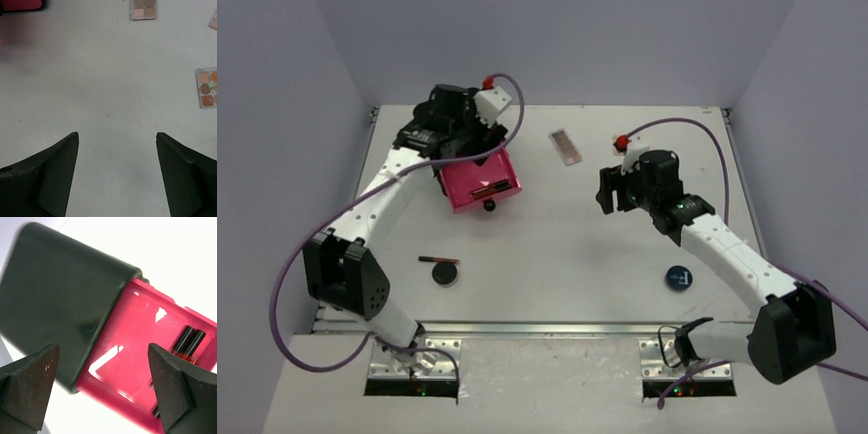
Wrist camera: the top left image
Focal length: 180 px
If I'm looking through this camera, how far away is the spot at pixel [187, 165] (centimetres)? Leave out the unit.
8.0
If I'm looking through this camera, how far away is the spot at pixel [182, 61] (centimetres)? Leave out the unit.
31.8
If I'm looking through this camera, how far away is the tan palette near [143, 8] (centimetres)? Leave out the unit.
34.1
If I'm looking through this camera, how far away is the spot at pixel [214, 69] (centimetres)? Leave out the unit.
30.3
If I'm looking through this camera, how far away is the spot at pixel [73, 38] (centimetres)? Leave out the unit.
35.6
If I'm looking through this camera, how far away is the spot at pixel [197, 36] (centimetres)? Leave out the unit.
32.0
